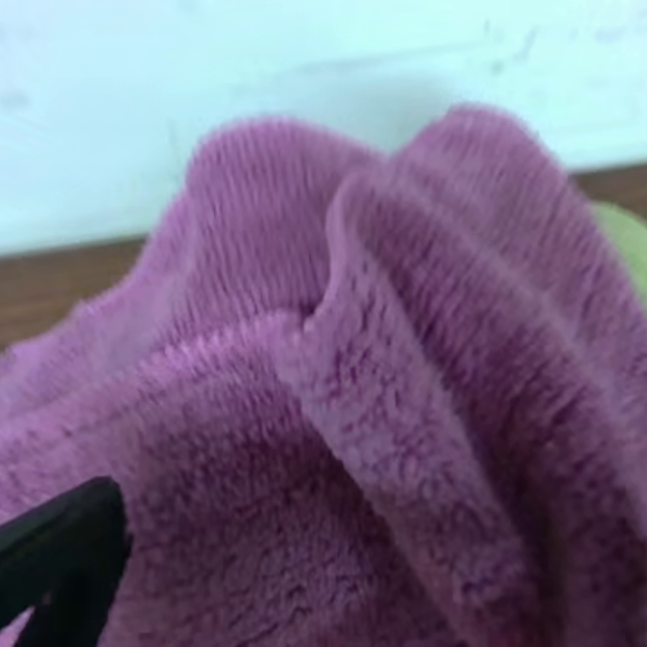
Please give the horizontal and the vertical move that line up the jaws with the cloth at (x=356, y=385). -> The move is 5 mm left and 21 mm up.
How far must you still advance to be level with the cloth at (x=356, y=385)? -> Something like 12 mm.
